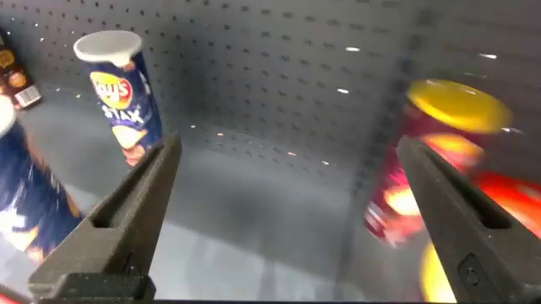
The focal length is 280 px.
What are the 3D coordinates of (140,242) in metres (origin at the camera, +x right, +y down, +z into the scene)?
(-0.038, 0.026, 0.082)

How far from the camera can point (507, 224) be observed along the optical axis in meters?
0.077

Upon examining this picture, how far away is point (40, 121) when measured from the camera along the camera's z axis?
21.65 inches

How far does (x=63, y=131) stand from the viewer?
530mm

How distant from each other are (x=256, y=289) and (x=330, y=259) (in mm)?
103

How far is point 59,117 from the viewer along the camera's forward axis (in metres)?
0.560

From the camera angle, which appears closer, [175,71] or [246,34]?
[246,34]

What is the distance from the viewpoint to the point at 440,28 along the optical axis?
267 millimetres

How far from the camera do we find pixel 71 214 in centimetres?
31.7

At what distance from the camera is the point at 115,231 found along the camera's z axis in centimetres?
7.2

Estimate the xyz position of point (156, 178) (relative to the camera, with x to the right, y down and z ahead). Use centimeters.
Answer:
(-3.8, 0.9, 9.4)

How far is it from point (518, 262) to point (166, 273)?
360mm

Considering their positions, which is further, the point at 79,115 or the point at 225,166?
the point at 79,115

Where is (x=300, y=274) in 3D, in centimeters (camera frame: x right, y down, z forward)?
(3.8, 15.3, 35.2)

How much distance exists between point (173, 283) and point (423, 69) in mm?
373

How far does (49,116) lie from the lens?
1.849 ft

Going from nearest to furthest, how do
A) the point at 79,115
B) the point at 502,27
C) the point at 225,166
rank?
the point at 502,27 → the point at 225,166 → the point at 79,115

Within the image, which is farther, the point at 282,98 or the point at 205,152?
the point at 205,152

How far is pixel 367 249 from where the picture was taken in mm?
379

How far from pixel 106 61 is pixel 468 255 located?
331 millimetres

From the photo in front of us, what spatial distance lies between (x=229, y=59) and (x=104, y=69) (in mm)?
151

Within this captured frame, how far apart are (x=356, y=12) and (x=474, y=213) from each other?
0.259m

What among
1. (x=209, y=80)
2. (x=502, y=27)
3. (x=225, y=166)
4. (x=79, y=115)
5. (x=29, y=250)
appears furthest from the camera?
(x=79, y=115)
